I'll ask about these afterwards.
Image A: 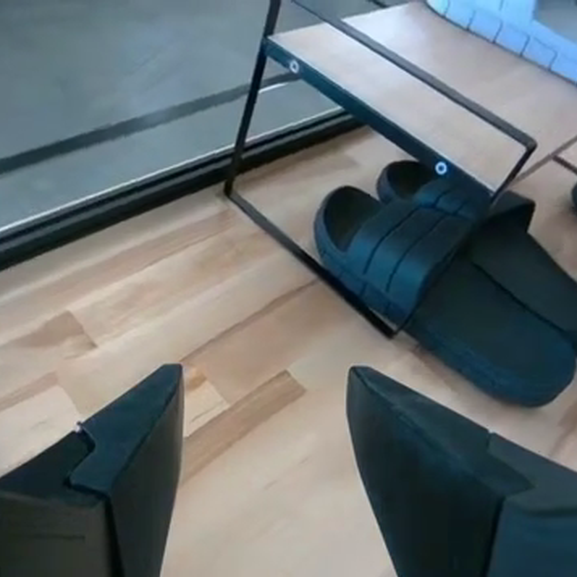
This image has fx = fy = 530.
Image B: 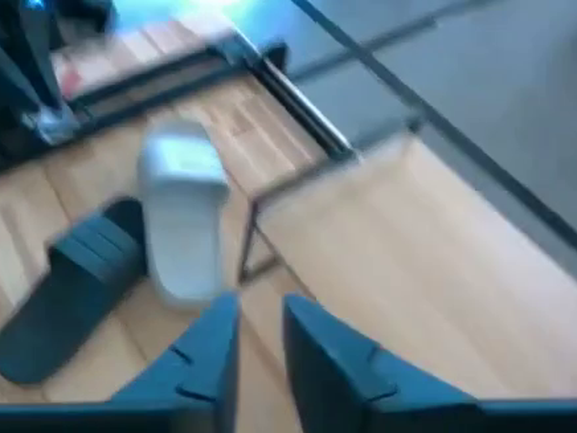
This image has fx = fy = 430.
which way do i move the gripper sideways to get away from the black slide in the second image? right
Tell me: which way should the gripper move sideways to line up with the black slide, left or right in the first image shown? right
